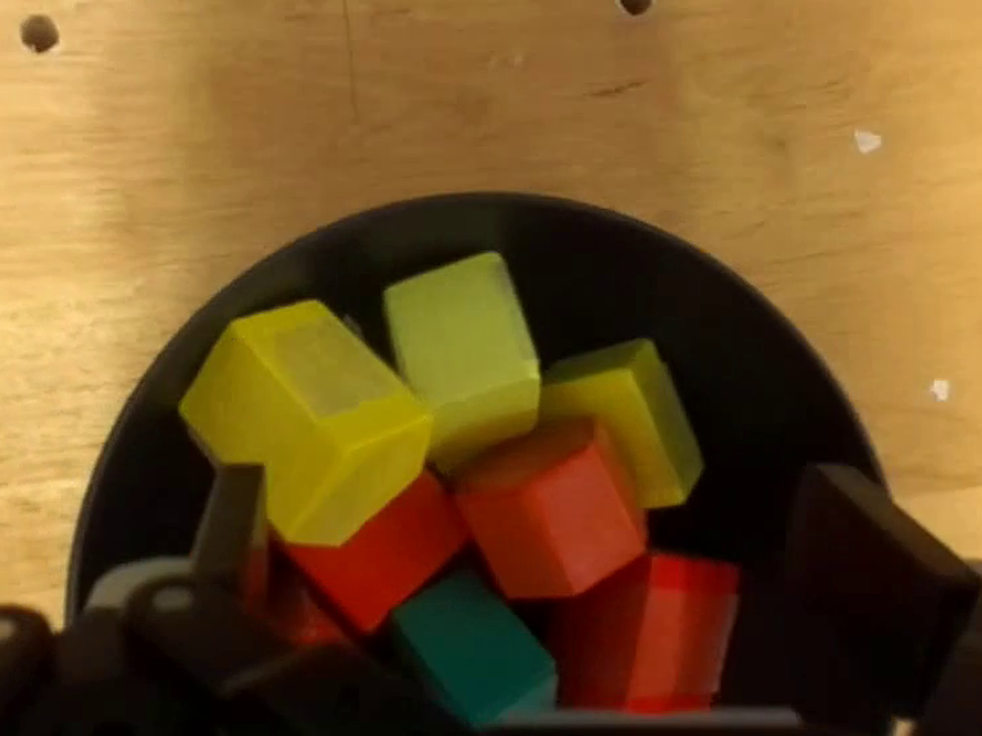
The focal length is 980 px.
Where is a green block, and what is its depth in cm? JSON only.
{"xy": [481, 660], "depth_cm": 21.5}
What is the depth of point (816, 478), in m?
0.154
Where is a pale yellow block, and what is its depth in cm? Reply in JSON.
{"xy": [610, 383], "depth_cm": 21.4}
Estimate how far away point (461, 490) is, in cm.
21.5
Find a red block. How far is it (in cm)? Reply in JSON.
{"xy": [546, 497], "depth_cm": 20.1}
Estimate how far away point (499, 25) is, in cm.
26.3
